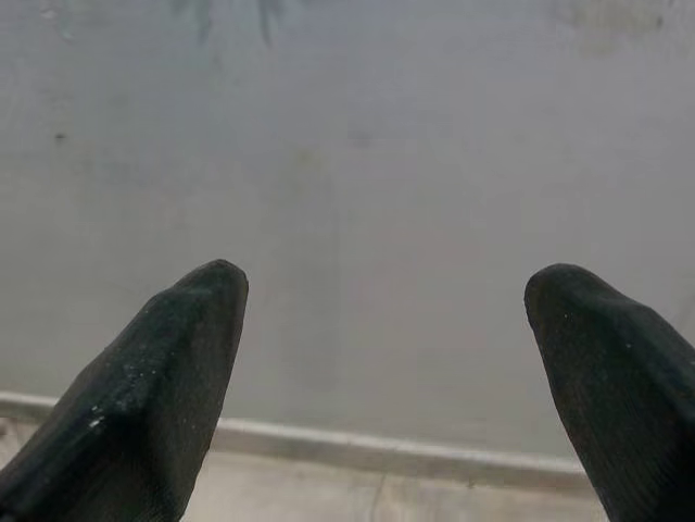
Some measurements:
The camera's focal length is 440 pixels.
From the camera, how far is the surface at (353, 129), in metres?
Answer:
0.534 metres
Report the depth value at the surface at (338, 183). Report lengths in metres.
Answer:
0.576 metres
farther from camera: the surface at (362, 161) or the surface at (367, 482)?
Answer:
the surface at (367, 482)
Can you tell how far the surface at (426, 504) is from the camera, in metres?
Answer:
0.847 metres
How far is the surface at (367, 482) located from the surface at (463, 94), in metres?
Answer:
0.753 metres
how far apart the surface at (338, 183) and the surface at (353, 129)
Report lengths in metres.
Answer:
0.074 metres
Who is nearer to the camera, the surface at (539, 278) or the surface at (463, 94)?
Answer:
the surface at (539, 278)
